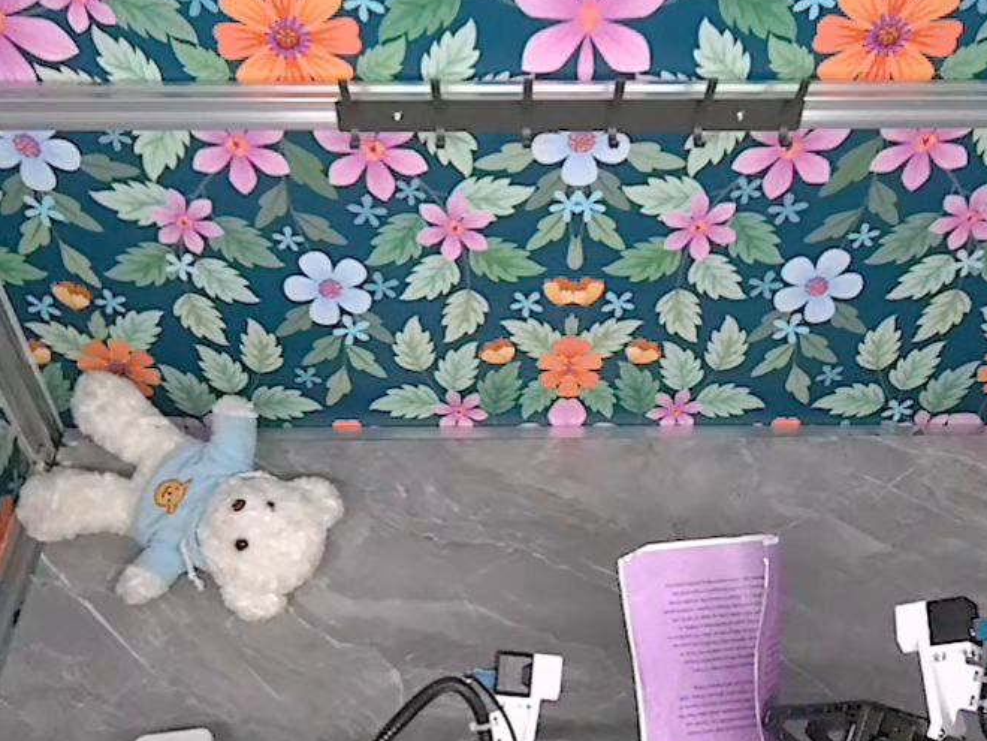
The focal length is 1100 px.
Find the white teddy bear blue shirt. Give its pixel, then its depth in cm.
(193, 500), 105.1 cm
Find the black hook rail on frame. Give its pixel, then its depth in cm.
(437, 114), 93.0 cm
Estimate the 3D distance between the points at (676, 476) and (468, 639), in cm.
30.4
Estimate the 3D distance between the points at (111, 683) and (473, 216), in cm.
56.3
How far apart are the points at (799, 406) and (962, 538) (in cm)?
23.0
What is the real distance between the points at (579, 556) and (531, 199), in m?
0.355
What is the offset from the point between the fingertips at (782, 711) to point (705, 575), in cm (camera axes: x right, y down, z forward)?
-4.3, -9.2, 6.0
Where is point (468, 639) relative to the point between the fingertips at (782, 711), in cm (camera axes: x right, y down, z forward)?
-23.0, -2.1, 29.5
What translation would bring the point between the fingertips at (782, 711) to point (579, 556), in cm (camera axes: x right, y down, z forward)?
-11.8, -10.1, 37.0
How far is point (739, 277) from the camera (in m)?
1.112
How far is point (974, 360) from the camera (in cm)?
119.3
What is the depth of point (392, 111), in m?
0.932
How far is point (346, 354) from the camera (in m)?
1.180
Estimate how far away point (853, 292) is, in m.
1.123
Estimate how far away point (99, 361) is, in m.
1.187
